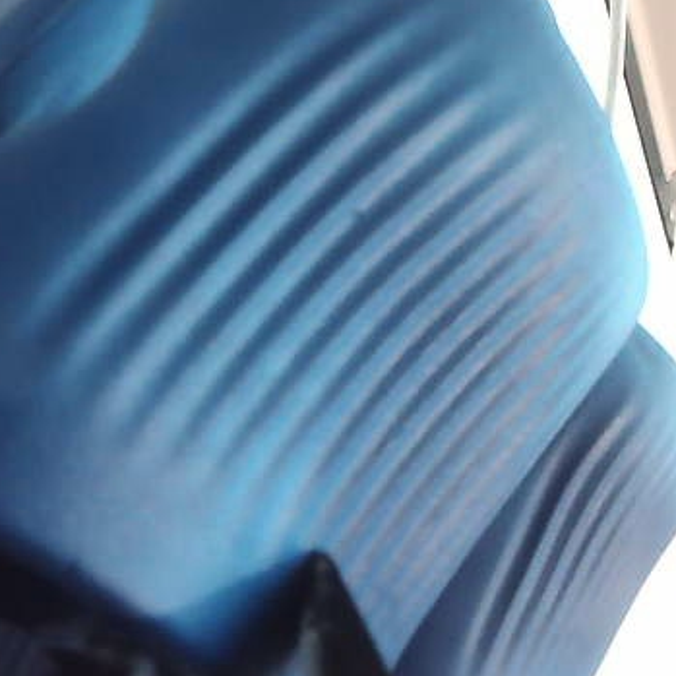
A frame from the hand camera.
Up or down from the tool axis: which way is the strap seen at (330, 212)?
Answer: Up.
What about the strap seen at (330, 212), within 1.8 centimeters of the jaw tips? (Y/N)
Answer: N.
